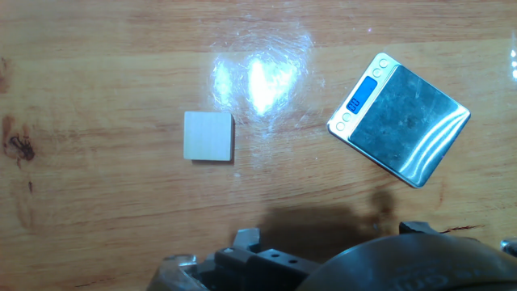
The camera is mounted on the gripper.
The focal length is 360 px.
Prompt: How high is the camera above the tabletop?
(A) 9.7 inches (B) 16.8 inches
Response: (B)

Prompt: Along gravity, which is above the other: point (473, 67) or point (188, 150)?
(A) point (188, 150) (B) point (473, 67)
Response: (A)

